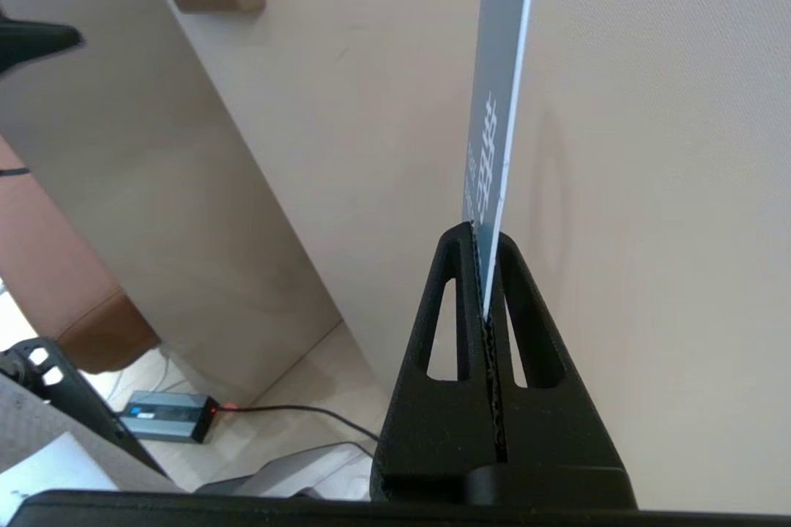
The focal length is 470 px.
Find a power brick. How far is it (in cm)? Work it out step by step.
Pixel: (167, 416)
Endpoints: (165, 441), (169, 393)
Size in the image = √((169 - 165)² + (441 - 393)²) = 48 px
True size ≈ 10.2 cm
Distance = focal length · true size / size in the image = 470 · 10.2 / 48 = 99.9 cm
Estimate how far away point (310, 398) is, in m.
1.068
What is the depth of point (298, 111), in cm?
42.8
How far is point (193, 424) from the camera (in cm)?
102.5
